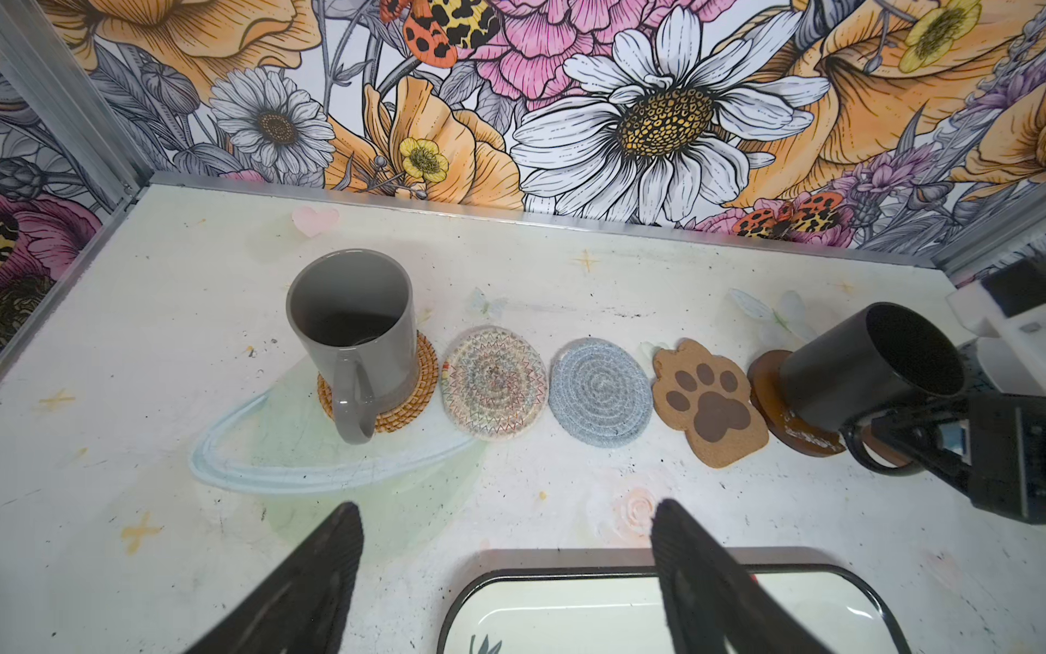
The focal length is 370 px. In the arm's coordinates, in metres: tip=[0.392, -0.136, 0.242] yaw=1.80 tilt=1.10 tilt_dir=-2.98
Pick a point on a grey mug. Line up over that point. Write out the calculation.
Grey mug: pixel (350, 296)
Where the gripper would land: (462, 578)
Offset right in the image ≈ -0.105 m
Offset up in the image ≈ 0.171 m
Image right, in the arm's axes = (cos(yaw), sin(yaw)) = (cos(1.80), sin(1.80)) = (-0.227, 0.974)
Image up, in the arm's axes = (-sin(yaw), cos(yaw)) = (-0.974, -0.227)
Move = offset right · image right + offset up · image up = -0.105 · (-0.227, 0.974) + 0.171 · (-0.974, -0.227) = (-0.143, -0.141) m
Goal = tip + move = (0.392, -0.136) + (-0.143, -0.141) = (0.249, -0.277) m
Distance to move = √((-0.143)² + (-0.141)²) = 0.201 m
Lined up to begin with (within 0.02 m)? 0.201 ≥ 0.02, so no
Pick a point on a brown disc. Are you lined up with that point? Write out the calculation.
Brown disc: pixel (808, 439)
Where the gripper would land: (462, 578)
Offset right in the image ≈ 0.335 m
Offset up in the image ≈ 0.107 m
Image right, in the arm's axes = (cos(yaw), sin(yaw)) = (cos(1.80), sin(1.80)) = (-0.227, 0.974)
Image up, in the arm's axes = (-sin(yaw), cos(yaw)) = (-0.974, -0.227)
Move = offset right · image right + offset up · image up = 0.335 · (-0.227, 0.974) + 0.107 · (-0.974, -0.227) = (-0.180, 0.302) m
Goal = tip + move = (0.392, -0.136) + (-0.180, 0.302) = (0.212, 0.166) m
Distance to move = √((-0.180)² + 0.302²) = 0.352 m
Lined up (within 0.02 m)? 0.352 ≥ 0.02, so no
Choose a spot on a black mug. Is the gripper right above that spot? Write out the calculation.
Black mug: pixel (847, 371)
Where the gripper would land: (462, 578)
Offset right in the image ≈ 0.311 m
Offset up in the image ≈ 0.132 m
Image right, in the arm's axes = (cos(yaw), sin(yaw)) = (cos(1.80), sin(1.80)) = (-0.227, 0.974)
Image up, in the arm's axes = (-sin(yaw), cos(yaw)) = (-0.974, -0.227)
Move = offset right · image right + offset up · image up = 0.311 · (-0.227, 0.974) + 0.132 · (-0.974, -0.227) = (-0.199, 0.273) m
Goal = tip + move = (0.392, -0.136) + (-0.199, 0.273) = (0.193, 0.137) m
Distance to move = √((-0.199)² + 0.273²) = 0.338 m
Lined up (within 0.02 m)? 0.338 ≥ 0.02, so no
